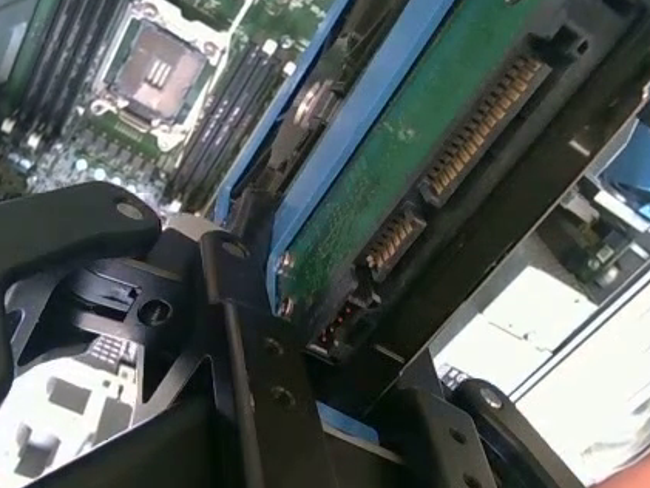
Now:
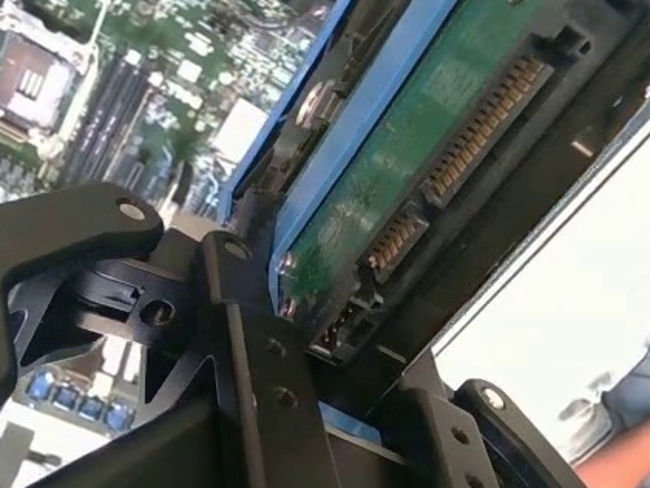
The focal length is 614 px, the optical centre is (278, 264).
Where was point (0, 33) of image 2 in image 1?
[134, 22]
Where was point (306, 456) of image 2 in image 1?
on the gripper
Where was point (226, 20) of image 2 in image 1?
hidden
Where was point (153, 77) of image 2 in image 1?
[288, 67]
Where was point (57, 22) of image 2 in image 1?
[193, 11]
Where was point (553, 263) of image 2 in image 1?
out of view
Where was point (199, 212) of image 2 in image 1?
hidden
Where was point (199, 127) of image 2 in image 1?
hidden
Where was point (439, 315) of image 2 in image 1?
on the gripper
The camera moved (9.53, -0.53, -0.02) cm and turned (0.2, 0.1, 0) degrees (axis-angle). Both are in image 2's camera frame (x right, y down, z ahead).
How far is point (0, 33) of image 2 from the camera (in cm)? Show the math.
Match in image 1: (134, 22)
Lens distortion: small
Corrected for the turn = (134, 22) rotated by (-0.2, -0.1, 0) degrees = (133, 24)
Parallax in x = 133 - 0 = 133 px
Pixels from centre = 133 - 278 = -145 px
Depth = (focal length * move right - pixels from centre * move ahead) / parallax = (614 * 9.53 - (-145) * (-0.02)) / 133 = (5851.42 - 2.9) / 133 = 5848.52 / 133 = 44.0 cm
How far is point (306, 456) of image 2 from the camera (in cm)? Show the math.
Match in image 1: it moves with the camera, so can't triangulate
Depth by eye ≈ 7.6 cm
